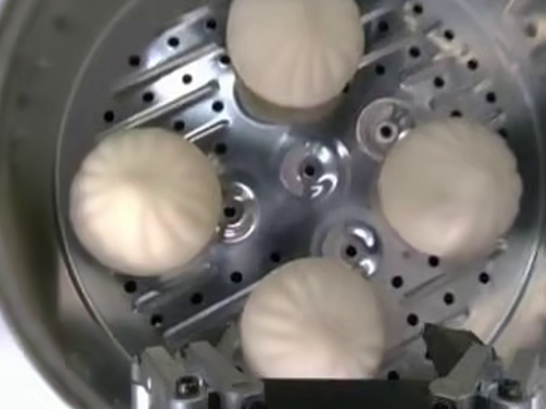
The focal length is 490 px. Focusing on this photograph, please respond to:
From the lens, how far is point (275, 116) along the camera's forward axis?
0.294 m

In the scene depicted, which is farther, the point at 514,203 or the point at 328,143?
the point at 328,143

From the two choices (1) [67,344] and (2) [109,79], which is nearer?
(1) [67,344]

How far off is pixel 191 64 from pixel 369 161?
119mm

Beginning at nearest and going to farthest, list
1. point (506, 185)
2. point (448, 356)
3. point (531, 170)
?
1. point (448, 356)
2. point (506, 185)
3. point (531, 170)

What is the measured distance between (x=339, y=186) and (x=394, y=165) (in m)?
0.035

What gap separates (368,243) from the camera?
289 millimetres

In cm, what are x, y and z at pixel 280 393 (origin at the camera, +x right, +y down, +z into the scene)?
(0.3, 6.1, 15.8)

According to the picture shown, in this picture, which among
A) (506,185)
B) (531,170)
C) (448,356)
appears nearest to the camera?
(448,356)

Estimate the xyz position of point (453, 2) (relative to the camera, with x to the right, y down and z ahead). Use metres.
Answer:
(0.109, -0.122, 0.293)

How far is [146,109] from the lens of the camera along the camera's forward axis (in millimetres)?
290

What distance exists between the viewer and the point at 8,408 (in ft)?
1.350

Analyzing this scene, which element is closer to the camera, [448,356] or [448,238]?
[448,356]

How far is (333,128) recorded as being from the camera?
0.297 metres

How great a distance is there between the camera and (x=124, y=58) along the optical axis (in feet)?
0.951

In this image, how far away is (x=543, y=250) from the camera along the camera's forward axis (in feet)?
0.898

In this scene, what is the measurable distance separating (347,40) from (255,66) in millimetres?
52

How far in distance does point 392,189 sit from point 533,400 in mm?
152

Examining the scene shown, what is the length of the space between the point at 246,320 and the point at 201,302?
37mm

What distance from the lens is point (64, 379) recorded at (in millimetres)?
240

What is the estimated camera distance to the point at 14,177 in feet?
0.763

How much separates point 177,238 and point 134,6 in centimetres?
13.7

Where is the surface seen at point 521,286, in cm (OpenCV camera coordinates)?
(14.8, 4.9, 28.1)
